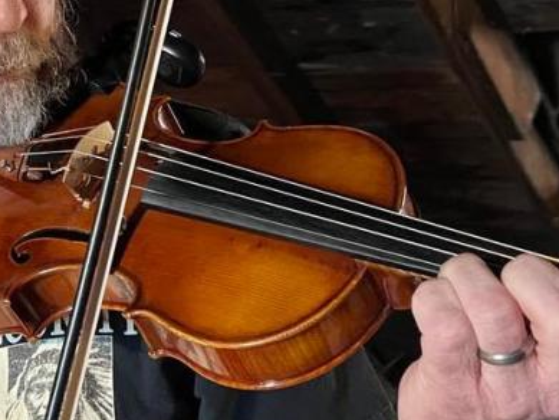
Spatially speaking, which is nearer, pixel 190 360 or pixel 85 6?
pixel 190 360

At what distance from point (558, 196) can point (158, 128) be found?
68.8 inches

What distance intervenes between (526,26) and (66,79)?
4.56ft

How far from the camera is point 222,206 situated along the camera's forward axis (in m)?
1.04

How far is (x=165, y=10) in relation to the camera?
3.28ft

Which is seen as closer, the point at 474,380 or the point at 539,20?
the point at 474,380

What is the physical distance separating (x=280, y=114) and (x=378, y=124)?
246 millimetres

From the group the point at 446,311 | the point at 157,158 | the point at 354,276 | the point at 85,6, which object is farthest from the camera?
the point at 85,6

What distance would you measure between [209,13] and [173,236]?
1.56 meters

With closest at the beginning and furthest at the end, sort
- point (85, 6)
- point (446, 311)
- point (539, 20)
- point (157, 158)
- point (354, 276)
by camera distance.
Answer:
point (446, 311)
point (354, 276)
point (157, 158)
point (539, 20)
point (85, 6)

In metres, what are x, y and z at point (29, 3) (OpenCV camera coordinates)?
(-0.27, -0.22, 1.19)

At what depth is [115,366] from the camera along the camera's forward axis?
3.61 feet

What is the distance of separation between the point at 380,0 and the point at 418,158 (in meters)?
0.61

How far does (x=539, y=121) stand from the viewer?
2659 mm

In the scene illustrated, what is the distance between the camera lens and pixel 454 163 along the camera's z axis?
289 cm

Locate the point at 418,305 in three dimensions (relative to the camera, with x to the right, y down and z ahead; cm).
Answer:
(9, 6, 77)

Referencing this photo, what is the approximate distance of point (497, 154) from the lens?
2797mm

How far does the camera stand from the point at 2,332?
1109 millimetres

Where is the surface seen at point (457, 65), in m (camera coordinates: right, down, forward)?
(0.37, -0.30, 2.34)

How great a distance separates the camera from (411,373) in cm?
82

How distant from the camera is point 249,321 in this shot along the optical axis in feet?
3.12

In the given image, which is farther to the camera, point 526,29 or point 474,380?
point 526,29

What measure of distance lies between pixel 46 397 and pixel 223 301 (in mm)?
230
